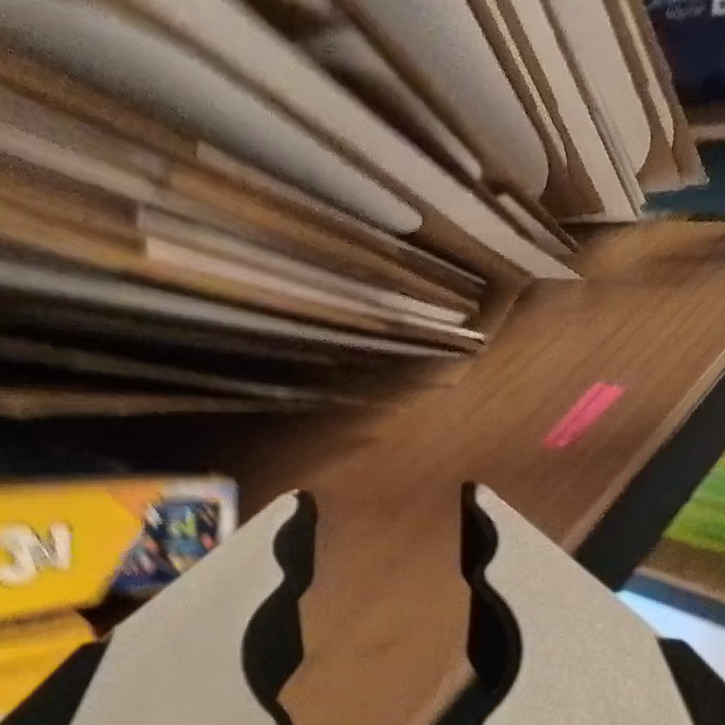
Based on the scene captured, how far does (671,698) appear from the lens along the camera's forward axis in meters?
0.075

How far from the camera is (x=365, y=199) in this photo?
1.142ft

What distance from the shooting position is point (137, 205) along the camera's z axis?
0.245 m

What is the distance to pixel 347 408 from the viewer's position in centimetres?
41.0

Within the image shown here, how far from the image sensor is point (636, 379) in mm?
351

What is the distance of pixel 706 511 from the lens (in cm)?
86.3

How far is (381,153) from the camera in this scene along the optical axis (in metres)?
0.317

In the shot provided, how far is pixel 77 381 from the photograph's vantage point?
0.237 m
